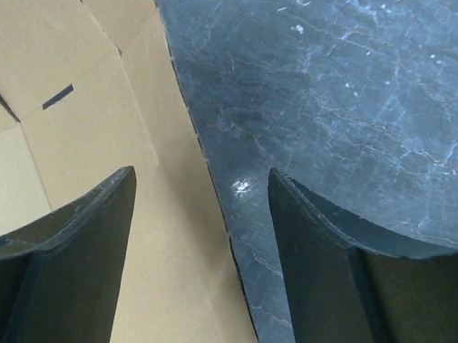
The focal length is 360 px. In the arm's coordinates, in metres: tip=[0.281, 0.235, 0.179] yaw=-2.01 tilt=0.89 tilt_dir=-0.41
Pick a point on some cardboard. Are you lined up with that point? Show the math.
Cardboard: at (77, 100)
Going straight down, the gripper lands at: (209, 154)
Gap right in the image ≈ -0.076 m
Gap up in the image ≈ 0.038 m
Image right, in the arm's axes = (cos(yaw), sin(yaw)) = (cos(-2.01), sin(-2.01)) = (-0.425, -0.905)
Image up, in the arm's axes = (-sin(yaw), cos(yaw)) = (0.905, -0.425)
Move = gap right × image right + gap up × image up = -0.076 × (-0.425, -0.905) + 0.038 × (0.905, -0.425) = (0.067, 0.053) m
New position = tip + move = (0.281, 0.235) + (0.067, 0.053) = (0.348, 0.288) m
Distance to move = √(0.067² + 0.053²) = 0.085 m
Lined up (within 0.02 m)? 0.085 ≥ 0.02, so no
